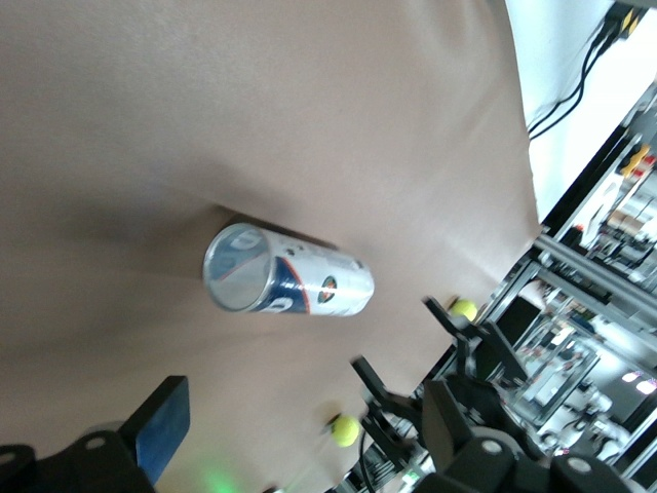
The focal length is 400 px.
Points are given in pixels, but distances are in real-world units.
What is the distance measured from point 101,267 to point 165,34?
6.54 inches

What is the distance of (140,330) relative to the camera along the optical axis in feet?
1.15

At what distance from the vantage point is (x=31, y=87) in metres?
0.20

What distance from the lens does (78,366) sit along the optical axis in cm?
32.4

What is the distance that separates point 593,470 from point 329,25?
317mm

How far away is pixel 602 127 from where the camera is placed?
117.6 cm

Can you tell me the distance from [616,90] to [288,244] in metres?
1.13

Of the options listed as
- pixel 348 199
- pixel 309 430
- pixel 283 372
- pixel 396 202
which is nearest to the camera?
pixel 348 199

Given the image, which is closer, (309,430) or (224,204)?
(224,204)

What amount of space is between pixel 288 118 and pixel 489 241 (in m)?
0.81

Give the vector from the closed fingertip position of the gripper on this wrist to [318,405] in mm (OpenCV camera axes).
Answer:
(-16, 252, 645)

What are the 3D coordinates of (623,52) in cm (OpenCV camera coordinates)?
(66.3, -44.9, 89.7)

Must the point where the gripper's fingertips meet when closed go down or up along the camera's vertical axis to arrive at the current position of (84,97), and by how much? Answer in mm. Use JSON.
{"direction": "up", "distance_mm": 148}

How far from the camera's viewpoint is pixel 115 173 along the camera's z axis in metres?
0.26

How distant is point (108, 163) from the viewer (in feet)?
0.82

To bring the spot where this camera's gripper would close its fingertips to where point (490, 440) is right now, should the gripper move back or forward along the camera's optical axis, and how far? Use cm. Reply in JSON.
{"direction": "back", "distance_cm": 5.9}

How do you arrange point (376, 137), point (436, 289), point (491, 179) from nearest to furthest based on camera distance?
point (376, 137) → point (491, 179) → point (436, 289)

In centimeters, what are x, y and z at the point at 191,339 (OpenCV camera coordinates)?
(-14.4, 9.1, 40.7)

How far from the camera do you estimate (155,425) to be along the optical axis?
0.403ft

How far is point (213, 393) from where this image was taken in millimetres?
496

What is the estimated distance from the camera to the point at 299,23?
28.6 cm

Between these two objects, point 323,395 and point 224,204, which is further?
point 323,395

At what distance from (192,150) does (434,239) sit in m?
0.54

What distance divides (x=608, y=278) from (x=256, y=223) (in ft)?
4.53

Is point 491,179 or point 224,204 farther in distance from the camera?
point 491,179

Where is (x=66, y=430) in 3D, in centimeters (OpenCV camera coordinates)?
(-24.0, 16.3, 35.6)

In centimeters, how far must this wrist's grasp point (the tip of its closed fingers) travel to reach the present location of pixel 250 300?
17.6
